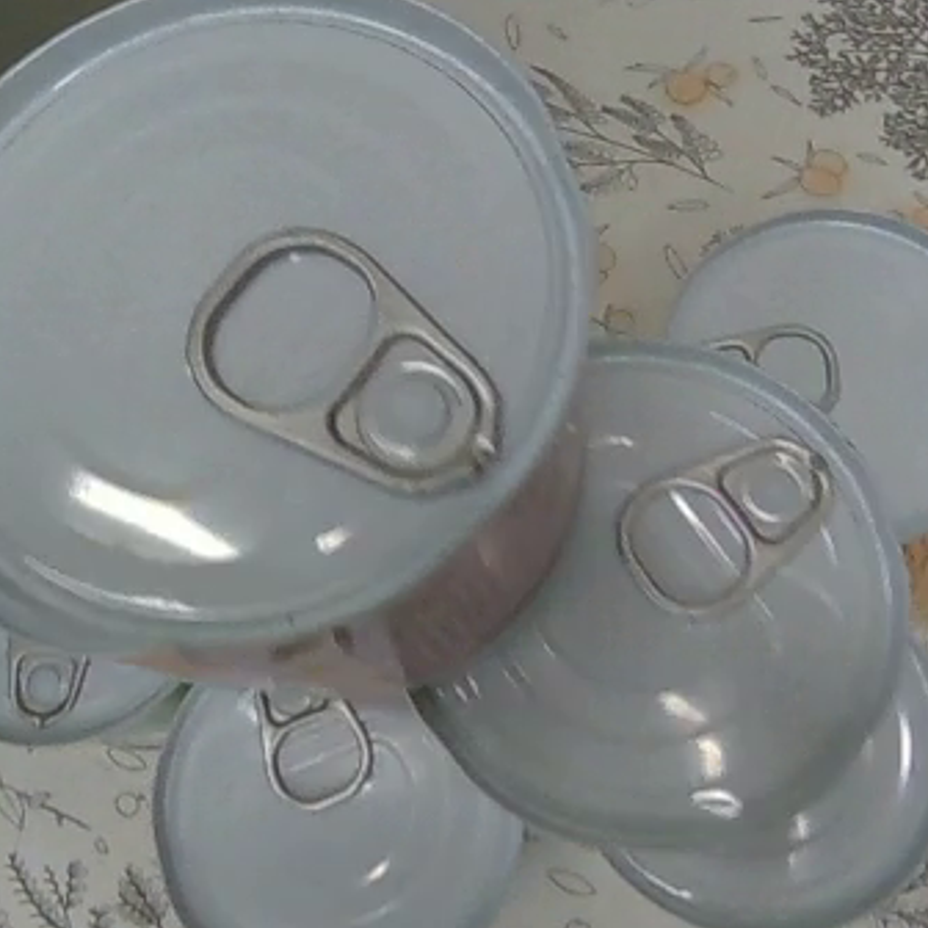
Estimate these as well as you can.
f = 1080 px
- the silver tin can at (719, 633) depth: 6.1 inches
